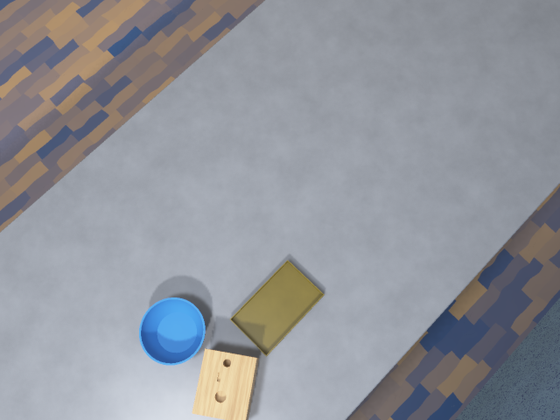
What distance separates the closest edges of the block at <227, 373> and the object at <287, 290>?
roughly 11 millimetres

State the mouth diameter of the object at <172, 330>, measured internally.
roughly 107 millimetres

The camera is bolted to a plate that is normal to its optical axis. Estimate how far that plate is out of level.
roughly 16°

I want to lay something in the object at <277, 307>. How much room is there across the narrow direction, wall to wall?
roughly 88 millimetres

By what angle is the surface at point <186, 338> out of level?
roughly 0°

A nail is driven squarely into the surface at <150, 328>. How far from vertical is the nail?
roughly 61°

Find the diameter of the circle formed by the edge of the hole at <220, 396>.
roughly 19 millimetres

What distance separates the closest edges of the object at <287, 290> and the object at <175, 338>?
roughly 46 millimetres

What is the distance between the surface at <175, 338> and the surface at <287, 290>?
roughly 217 millimetres

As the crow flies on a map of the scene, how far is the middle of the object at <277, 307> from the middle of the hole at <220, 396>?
roughly 174 millimetres

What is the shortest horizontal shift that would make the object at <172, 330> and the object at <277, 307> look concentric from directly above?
roughly 184 millimetres

